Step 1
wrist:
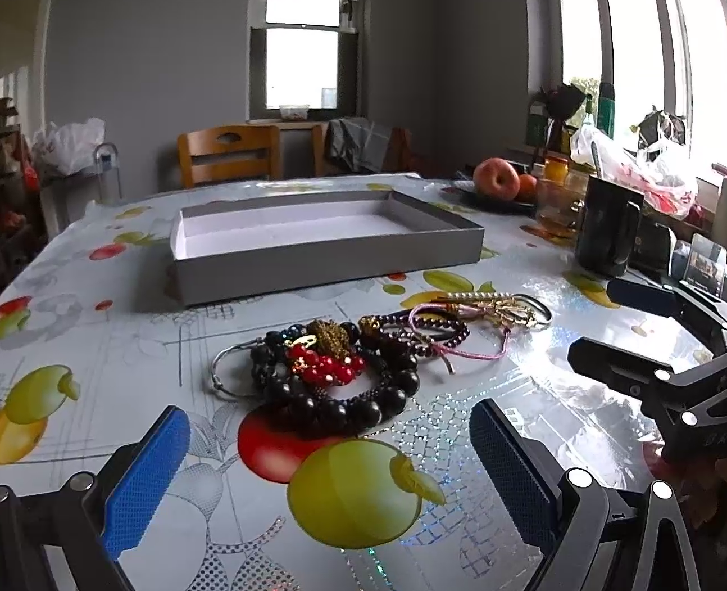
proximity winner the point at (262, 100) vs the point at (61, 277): the point at (61, 277)
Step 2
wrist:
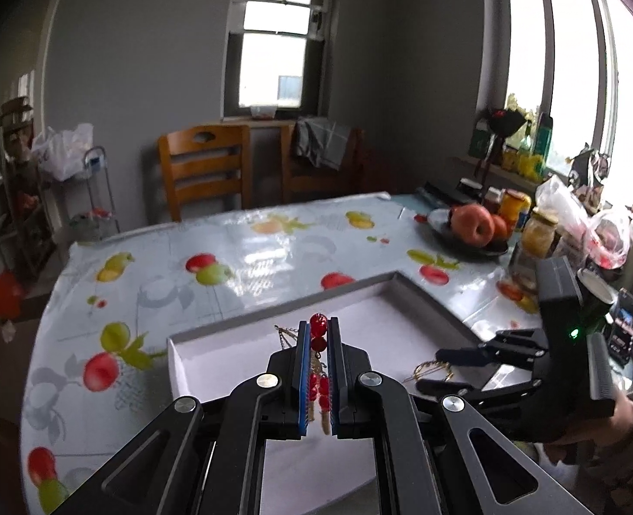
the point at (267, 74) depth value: 44.1 inches
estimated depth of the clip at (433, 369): 9.9 inches
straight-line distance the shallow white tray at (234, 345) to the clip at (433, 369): 8.6 inches
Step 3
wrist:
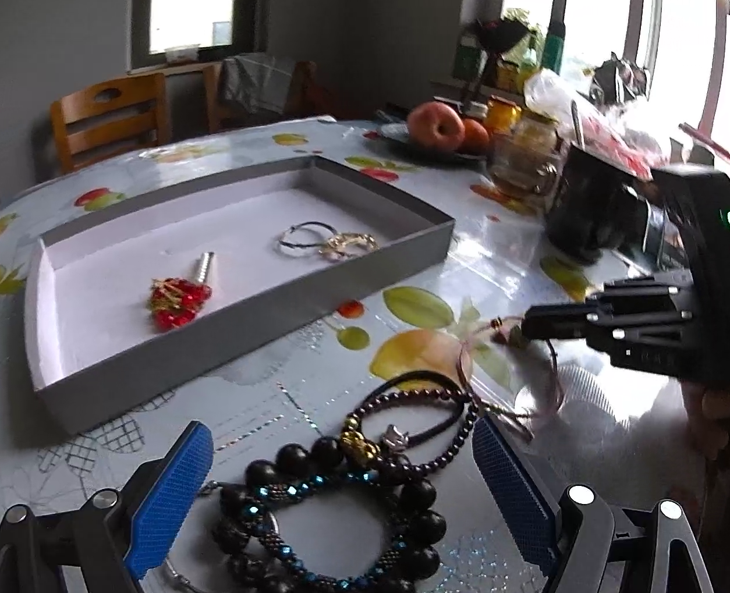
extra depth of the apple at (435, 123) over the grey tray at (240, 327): 12.9 inches
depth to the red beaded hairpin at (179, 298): 7.8 inches
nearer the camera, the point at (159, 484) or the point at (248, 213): the point at (159, 484)
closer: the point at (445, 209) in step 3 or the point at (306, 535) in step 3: the point at (306, 535) in step 3
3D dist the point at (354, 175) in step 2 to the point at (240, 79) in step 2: 30.2 inches
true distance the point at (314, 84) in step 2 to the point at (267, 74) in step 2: 10.4 inches
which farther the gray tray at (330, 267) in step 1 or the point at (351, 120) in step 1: the point at (351, 120) in step 1
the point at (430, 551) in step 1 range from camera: 3.9 inches
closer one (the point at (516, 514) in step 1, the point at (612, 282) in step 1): the point at (516, 514) in step 1
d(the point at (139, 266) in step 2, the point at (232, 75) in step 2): 44.6 inches
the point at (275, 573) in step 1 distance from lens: 3.4 inches
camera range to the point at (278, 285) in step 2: 14.5 inches
